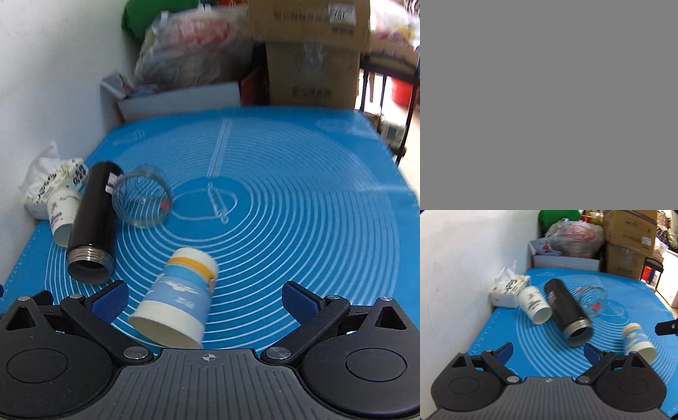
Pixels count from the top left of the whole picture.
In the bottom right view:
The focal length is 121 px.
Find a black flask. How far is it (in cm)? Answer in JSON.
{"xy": [569, 313], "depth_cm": 22.5}
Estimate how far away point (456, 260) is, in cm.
17.6
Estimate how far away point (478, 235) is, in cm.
21.6
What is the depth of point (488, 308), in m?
0.322
